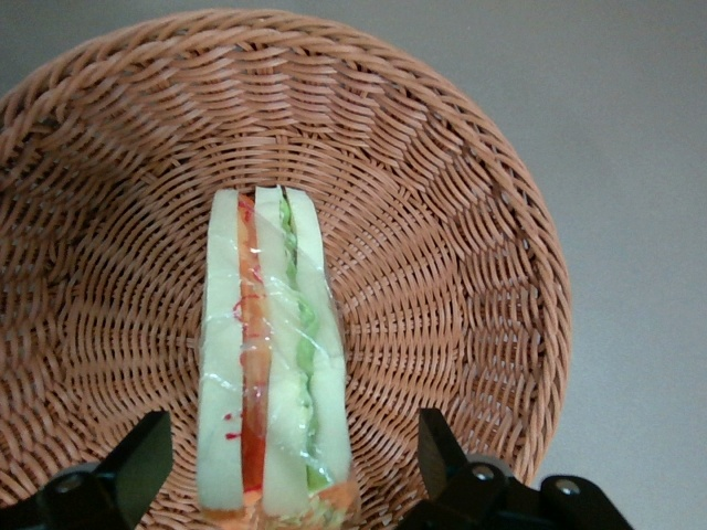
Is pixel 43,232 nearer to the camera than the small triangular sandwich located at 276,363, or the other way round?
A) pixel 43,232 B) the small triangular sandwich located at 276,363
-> B) the small triangular sandwich located at 276,363
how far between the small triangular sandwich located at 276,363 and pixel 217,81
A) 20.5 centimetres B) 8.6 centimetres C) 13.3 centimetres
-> C) 13.3 centimetres
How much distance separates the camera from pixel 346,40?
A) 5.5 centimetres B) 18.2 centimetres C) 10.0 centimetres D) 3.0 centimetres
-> B) 18.2 centimetres
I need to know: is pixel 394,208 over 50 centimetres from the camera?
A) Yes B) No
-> B) No
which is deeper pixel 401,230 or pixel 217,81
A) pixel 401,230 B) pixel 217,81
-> A) pixel 401,230
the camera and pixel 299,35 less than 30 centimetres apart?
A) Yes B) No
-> A) Yes
